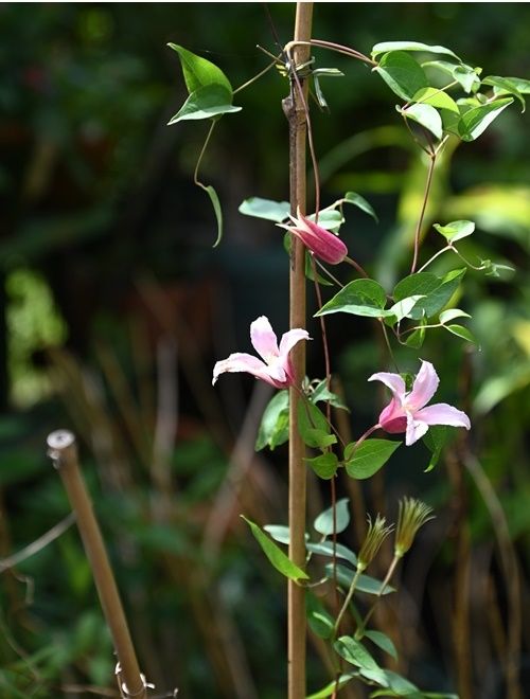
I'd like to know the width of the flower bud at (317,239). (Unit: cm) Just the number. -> 1.4
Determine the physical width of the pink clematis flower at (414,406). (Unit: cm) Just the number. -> 6.0
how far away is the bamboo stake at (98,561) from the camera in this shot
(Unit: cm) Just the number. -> 92.9
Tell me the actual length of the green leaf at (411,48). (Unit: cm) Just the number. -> 4.3
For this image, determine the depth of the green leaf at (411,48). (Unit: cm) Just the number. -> 84.3
